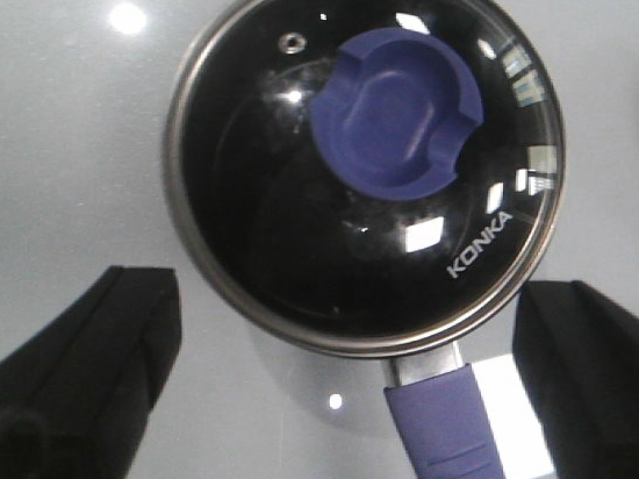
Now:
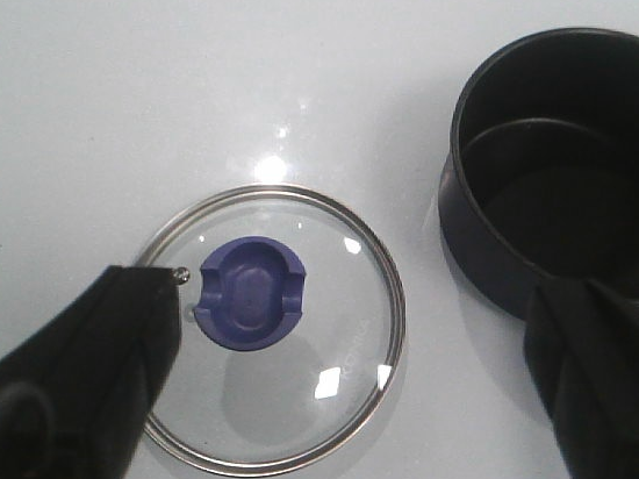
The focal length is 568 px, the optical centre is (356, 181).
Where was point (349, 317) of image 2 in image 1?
hidden
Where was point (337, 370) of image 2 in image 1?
hidden
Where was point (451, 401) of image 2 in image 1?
[236, 419]
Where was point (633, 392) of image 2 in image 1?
on the gripper
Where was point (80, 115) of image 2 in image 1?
out of view
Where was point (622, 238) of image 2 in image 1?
hidden
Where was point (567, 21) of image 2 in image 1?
out of view
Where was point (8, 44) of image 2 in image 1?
out of view
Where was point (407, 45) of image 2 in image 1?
out of view
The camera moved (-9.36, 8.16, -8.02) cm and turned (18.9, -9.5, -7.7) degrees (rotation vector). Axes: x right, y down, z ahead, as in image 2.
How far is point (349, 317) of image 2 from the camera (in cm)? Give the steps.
Match in image 1: hidden, so can't triangulate
Depth by eye ≈ 35.2 cm
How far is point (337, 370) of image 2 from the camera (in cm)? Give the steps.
Match in image 1: hidden, so can't triangulate
Depth by eye ≈ 33.8 cm
